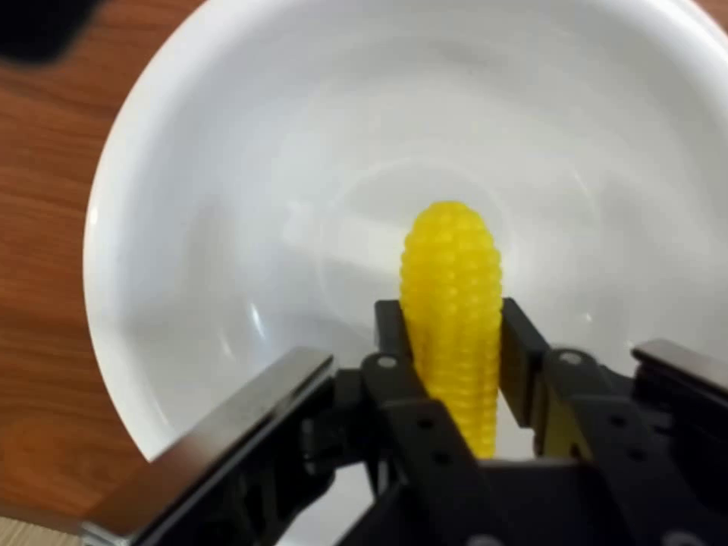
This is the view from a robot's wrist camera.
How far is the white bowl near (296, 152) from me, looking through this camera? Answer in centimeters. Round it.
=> 22 centimeters
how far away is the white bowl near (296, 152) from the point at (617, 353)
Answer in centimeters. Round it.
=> 15 centimeters
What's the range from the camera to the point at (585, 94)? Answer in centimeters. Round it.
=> 19 centimeters
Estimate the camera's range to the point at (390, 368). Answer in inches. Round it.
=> 5 inches
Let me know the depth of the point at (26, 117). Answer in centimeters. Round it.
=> 23 centimeters
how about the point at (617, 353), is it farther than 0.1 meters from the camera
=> yes
